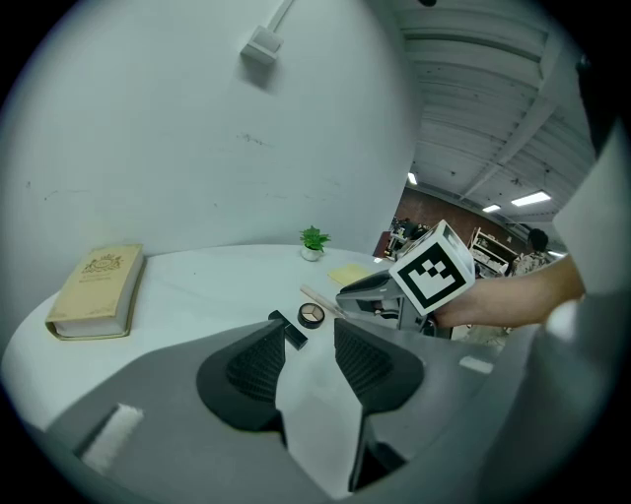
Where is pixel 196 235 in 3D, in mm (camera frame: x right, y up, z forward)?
(-313, 36, 345)

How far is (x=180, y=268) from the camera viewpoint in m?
0.28

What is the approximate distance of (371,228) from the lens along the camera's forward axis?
1325 millimetres

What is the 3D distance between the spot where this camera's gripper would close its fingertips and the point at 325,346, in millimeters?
157

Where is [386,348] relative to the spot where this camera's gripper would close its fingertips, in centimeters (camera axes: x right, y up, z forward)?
(2.7, 0.7, -5.3)

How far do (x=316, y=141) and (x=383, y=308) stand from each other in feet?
1.90

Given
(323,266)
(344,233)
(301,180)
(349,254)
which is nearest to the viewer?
(323,266)

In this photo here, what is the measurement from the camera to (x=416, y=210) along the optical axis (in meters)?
4.88

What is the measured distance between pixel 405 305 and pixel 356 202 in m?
0.85

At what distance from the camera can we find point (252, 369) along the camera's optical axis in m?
0.07

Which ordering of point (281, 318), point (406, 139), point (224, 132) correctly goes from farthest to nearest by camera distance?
point (406, 139)
point (224, 132)
point (281, 318)

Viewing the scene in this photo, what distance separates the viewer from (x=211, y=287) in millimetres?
264

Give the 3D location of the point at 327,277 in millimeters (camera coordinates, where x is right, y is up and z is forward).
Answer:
(46, -81, 419)

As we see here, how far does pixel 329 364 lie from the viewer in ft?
0.63

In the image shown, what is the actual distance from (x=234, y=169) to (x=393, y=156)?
4.207 ft

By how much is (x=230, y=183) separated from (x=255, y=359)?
416mm

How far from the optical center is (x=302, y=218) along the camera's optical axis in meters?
0.61

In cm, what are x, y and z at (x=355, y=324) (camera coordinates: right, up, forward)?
(3.2, -5.6, 10.1)

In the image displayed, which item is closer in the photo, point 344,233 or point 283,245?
point 283,245

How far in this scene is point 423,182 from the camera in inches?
178.94

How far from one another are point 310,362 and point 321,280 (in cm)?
22.7

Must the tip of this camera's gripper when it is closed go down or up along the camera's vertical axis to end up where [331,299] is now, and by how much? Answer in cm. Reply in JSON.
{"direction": "down", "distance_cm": 6.5}

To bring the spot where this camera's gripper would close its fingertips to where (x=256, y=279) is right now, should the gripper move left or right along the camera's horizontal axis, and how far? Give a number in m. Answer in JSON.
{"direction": "left", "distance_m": 0.137}

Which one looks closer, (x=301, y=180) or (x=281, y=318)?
(x=281, y=318)

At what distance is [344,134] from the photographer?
1.836ft

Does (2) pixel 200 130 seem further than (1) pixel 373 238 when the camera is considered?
No

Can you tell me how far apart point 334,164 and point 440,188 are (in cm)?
615.3
